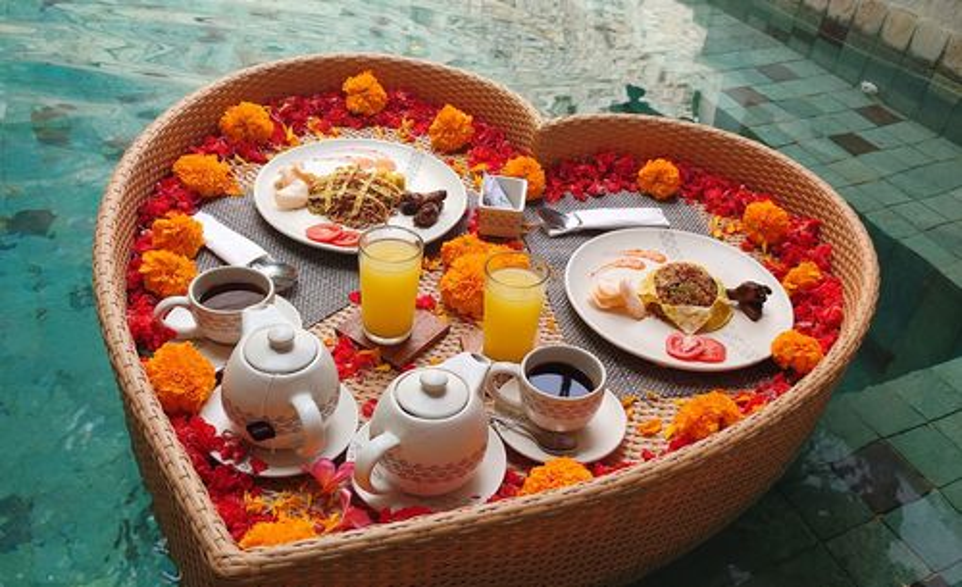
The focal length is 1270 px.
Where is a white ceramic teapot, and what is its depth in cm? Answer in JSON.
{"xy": [279, 383], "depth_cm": 121.9}
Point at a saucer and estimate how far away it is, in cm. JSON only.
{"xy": [287, 455], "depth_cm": 127.7}
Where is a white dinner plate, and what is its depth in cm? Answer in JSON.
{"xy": [658, 330], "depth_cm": 148.1}
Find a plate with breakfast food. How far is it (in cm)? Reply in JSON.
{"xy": [678, 299], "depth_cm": 149.7}
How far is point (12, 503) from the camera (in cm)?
159.7
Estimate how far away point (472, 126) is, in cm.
185.1
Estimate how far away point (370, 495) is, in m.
1.24
